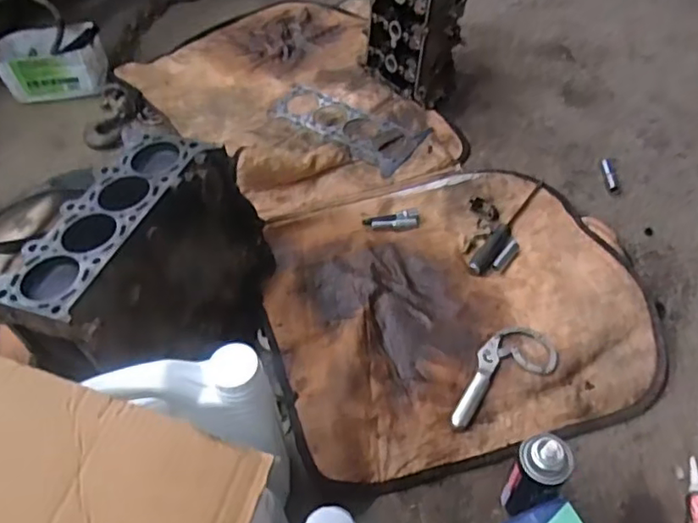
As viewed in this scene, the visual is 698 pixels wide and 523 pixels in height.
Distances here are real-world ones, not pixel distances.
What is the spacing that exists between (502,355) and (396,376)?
0.533ft

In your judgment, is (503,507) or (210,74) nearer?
(503,507)

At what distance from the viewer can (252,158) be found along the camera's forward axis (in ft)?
3.568

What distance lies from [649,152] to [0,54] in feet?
4.375

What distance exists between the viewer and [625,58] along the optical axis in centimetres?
138.5

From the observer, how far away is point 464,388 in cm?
85.6

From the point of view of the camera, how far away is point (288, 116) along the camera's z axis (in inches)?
49.09

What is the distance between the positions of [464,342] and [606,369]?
206mm

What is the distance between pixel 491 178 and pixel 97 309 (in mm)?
732

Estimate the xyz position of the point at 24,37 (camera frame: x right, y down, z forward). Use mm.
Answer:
(-700, -483, 1321)

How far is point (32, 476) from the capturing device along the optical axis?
1.642 feet

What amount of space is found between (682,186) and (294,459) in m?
0.895

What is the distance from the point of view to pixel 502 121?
125.9cm

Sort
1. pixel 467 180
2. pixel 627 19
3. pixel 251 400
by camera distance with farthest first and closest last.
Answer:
pixel 627 19 → pixel 467 180 → pixel 251 400

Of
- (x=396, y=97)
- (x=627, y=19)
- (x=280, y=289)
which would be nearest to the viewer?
(x=280, y=289)

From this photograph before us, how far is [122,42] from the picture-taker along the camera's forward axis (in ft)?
4.641

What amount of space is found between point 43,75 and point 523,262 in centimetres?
104.2

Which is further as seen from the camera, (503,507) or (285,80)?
(285,80)

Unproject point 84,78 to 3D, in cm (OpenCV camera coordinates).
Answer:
(-56.4, -39.1, 130.2)

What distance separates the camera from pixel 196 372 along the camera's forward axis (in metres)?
0.596

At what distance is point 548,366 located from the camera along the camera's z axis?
865 mm

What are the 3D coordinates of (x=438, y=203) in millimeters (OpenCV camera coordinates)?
(161, -104, 1083)

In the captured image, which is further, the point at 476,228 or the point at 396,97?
the point at 396,97
